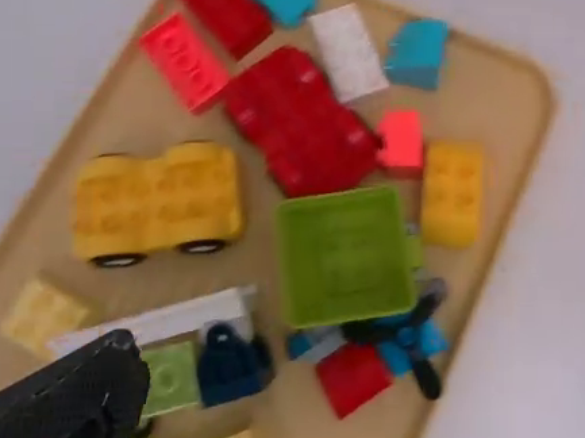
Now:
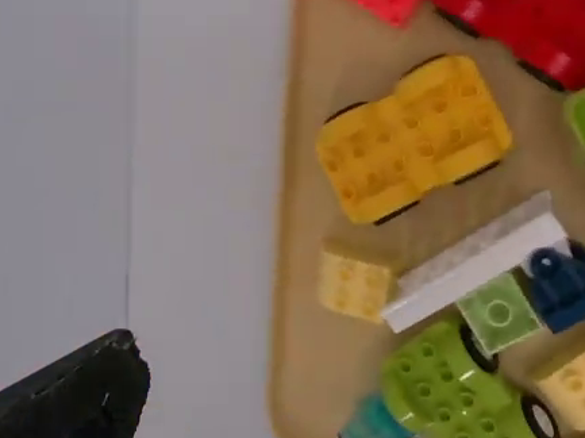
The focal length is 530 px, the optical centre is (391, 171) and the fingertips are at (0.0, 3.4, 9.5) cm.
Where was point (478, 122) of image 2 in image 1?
[216, 203]
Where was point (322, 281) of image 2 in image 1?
[11, 309]
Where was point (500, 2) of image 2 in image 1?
[273, 122]
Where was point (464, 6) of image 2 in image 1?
[241, 111]
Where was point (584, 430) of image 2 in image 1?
out of view
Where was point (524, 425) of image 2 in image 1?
out of view
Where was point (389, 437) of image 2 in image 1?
out of view
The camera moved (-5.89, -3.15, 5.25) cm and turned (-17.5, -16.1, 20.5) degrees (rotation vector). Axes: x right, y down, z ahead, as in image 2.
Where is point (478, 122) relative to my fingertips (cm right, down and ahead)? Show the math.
Match in image 1: (216, 203)
Lens distortion: small
With the camera's turn undone = (216, 203) rotated by (17.5, 16.1, -20.5) degrees = (360, 75)
Shift in x = 360 - 478 = -118 px
Pixels from centre = 360 - 391 = -31 px
Depth = (focal length * move right - pixels from centre * move ahead) / shift = (530 * (-5.89) - (-31) * 5.25) / (-118) = (-3121.7 - (-162.75)) / (-118) = -2958.95 / (-118) = 25.1 cm
Right of the camera = (x - centre x) * depth / focal length = (478 - 391) * 25.1 / 530 = 4.1 cm
Down from the camera = (y - centre y) * depth / focal length = (122 - 171) * 25.1 / 530 = -2.3 cm
Offset = (right, down, depth) - fingertips = (4.1, -2.3, 25.1) - (0.0, 3.4, 9.5) = (4.1, -5.7, 15.6) cm
Between the fingers? no
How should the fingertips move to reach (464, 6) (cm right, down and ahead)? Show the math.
Match in image 1: (241, 111)
Lens distortion: small
With the camera's turn undone = (241, 111) rotated by (17.5, 16.1, -20.5) degrees = (346, -22)
Shift in x = 346 - 464 = -118 px
Pixels from centre = 346 - 391 = -45 px
Depth = (focal length * move right - pixels from centre * move ahead) / shift = (530 * (-5.89) - (-45) * 5.25) / (-118) = (-3121.7 - (-236.25)) / (-118) = -2885.45 / (-118) = 24.5 cm
Right of the camera = (x - centre x) * depth / focal length = (464 - 391) * 24.5 / 530 = 3.4 cm
Down from the camera = (y - centre y) * depth / focal length = (6 - 171) * 24.5 / 530 = -7.6 cm
Offset = (right, down, depth) - fingertips = (3.4, -7.6, 24.5) - (0.0, 3.4, 9.5) = (3.4, -11.0, 15.0) cm
Between the fingers? no
